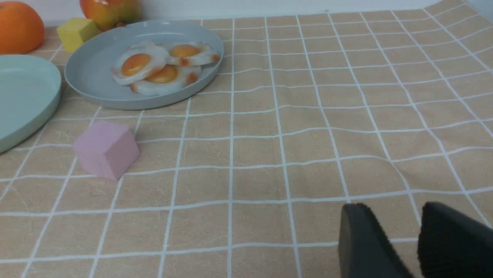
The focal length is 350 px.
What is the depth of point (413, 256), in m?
0.243
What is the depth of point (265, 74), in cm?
41.8
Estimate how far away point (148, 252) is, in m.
0.254
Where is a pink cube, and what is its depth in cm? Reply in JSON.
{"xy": [105, 146], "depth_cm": 28.8}
